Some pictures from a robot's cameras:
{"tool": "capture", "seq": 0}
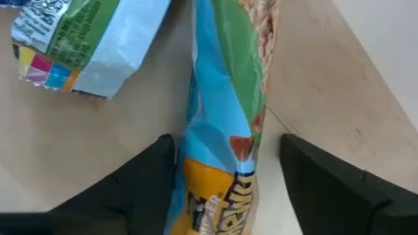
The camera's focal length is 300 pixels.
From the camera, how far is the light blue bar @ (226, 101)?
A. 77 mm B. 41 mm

A

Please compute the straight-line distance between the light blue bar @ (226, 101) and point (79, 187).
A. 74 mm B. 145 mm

A

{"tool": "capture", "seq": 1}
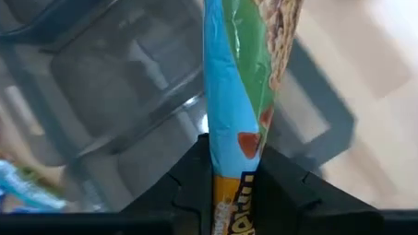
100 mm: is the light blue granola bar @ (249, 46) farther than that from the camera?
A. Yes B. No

B

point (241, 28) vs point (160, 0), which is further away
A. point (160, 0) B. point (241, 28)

A

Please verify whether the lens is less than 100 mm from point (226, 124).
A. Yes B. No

A

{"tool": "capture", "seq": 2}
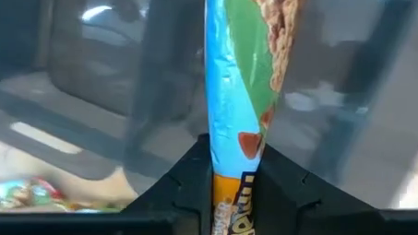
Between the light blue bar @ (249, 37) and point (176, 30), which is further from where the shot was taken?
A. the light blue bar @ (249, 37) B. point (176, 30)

B

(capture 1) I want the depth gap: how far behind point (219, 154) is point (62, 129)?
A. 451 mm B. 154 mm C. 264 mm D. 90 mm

C

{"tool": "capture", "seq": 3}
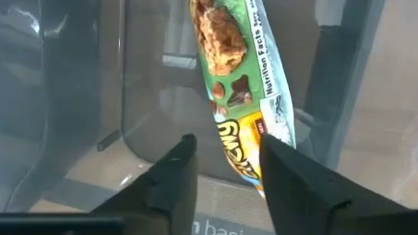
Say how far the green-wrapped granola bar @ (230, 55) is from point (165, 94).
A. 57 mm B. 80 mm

A

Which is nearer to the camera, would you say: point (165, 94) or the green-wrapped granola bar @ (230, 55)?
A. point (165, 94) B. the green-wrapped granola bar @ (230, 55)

B

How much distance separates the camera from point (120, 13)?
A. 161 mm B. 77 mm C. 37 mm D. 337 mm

A

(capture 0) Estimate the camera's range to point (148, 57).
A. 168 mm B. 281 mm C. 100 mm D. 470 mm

C

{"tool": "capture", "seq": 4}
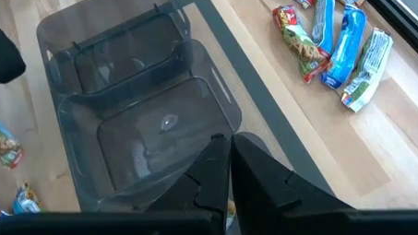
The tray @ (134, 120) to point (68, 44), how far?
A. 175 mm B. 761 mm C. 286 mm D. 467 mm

A

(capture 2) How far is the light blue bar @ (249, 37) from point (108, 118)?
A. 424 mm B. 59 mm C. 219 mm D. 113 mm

C

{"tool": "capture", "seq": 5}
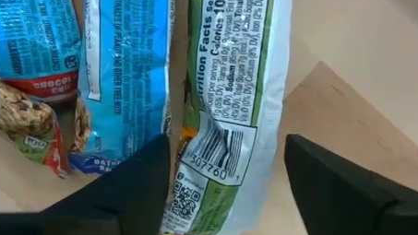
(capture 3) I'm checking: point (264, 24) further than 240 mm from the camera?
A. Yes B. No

B

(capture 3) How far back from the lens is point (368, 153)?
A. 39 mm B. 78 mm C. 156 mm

C

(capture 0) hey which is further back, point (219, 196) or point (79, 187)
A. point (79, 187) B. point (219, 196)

A

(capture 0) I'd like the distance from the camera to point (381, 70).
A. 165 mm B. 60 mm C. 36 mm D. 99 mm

D

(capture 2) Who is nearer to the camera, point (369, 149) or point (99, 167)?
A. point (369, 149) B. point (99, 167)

A

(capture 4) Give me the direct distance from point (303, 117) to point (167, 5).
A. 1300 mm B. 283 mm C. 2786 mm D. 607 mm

B

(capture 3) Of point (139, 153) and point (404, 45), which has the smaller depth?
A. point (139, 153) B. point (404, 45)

B

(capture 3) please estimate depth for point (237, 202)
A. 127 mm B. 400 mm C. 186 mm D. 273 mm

C

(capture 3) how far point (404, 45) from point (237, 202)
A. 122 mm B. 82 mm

A

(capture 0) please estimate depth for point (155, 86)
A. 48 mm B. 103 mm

B

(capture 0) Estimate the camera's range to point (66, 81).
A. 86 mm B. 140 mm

A

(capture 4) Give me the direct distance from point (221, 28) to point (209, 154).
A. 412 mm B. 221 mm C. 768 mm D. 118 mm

A

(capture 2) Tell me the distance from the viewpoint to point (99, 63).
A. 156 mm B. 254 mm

B

